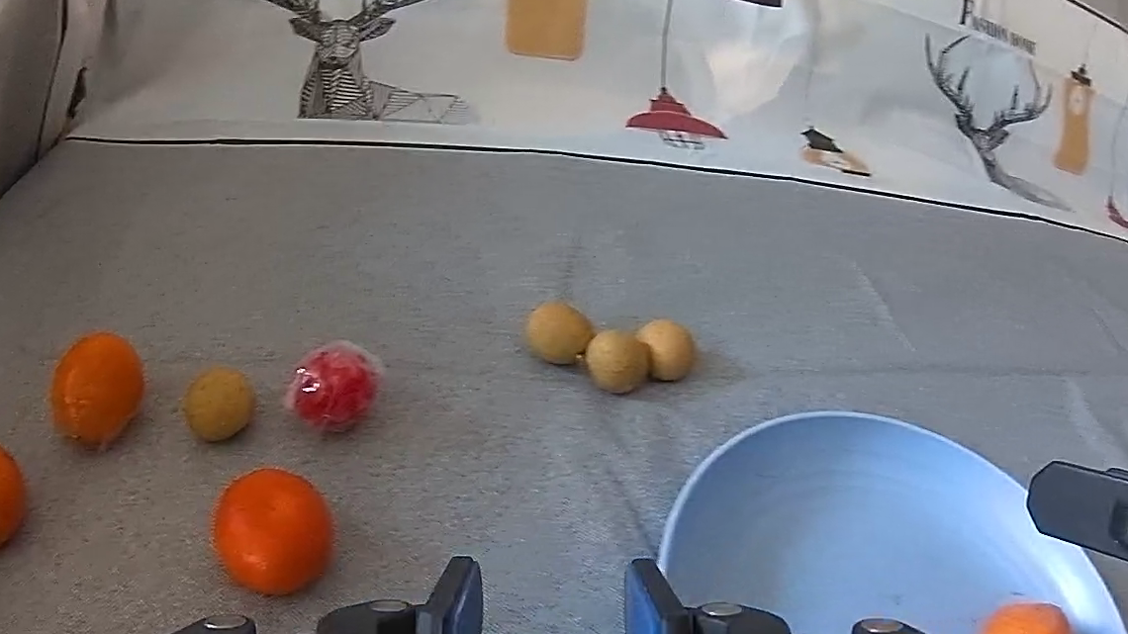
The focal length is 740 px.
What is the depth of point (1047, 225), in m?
0.586
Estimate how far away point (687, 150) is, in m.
0.510
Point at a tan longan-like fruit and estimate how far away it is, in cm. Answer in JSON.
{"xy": [557, 329], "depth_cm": 31.1}
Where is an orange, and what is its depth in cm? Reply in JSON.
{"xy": [271, 516], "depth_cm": 20.1}
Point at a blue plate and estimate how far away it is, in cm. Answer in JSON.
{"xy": [826, 521], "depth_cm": 26.8}
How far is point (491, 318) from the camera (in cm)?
33.2
